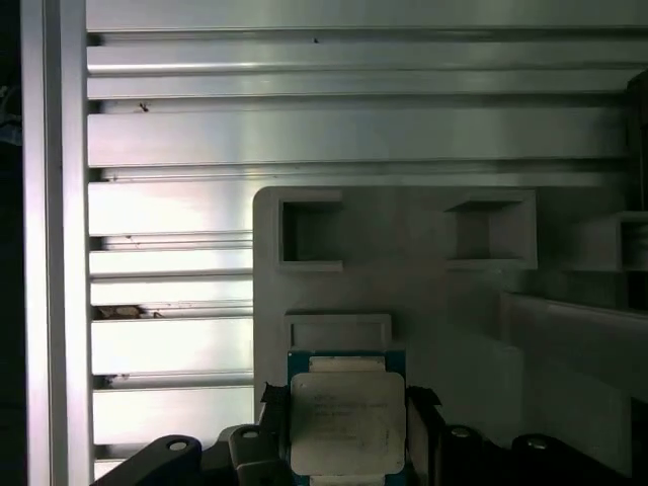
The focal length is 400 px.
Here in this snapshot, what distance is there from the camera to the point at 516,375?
229 millimetres

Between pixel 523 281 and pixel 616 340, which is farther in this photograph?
pixel 523 281

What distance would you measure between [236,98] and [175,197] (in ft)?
0.223

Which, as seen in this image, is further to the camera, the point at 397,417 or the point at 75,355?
the point at 75,355

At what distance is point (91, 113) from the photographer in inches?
9.19

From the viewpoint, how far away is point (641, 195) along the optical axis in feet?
0.735

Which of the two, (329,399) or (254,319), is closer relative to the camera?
(329,399)

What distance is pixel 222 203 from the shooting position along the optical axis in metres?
0.232

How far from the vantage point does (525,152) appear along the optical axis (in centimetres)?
23.7

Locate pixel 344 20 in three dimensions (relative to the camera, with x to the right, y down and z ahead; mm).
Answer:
(13, -136, 237)

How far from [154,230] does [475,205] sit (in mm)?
178

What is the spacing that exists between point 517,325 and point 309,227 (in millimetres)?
126

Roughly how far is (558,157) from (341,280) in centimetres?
15.0

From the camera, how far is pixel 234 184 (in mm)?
232

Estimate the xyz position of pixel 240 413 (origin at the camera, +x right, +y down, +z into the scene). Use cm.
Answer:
(-4.7, 9.5, 23.0)

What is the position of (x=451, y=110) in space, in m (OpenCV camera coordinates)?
(0.076, -0.082, 0.237)

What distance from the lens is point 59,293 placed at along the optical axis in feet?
0.750

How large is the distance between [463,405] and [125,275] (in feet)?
0.685

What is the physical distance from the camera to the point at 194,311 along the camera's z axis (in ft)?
0.761

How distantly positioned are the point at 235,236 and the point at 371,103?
0.112 m

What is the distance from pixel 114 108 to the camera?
23.4 cm
